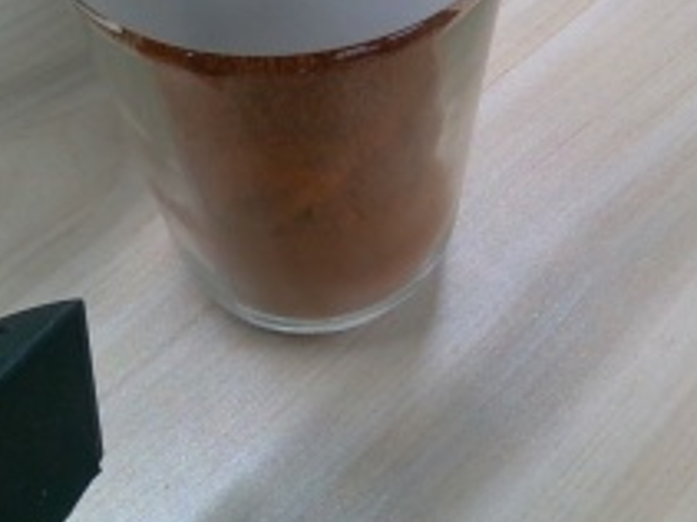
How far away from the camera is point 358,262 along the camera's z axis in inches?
4.96

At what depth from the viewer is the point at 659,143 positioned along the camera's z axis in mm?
172

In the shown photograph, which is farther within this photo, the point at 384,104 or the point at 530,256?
the point at 530,256

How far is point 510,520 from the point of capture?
0.130 metres

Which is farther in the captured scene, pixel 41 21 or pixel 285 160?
pixel 41 21

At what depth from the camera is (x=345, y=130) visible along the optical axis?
0.097 metres

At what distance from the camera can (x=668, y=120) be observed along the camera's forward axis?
175mm

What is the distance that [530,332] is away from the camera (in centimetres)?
14.8

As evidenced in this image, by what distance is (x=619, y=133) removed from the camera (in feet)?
0.570

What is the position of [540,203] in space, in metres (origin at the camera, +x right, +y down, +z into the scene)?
(0.044, -0.013, 0.164)

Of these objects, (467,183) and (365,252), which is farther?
(467,183)

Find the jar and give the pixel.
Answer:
(298,160)

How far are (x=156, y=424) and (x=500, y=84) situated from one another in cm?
11.7

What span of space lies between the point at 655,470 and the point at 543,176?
70mm

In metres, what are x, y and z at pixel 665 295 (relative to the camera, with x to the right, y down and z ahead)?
(0.068, 0.007, 0.152)

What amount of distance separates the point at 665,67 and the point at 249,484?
0.476 feet

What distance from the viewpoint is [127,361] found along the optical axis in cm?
14.7
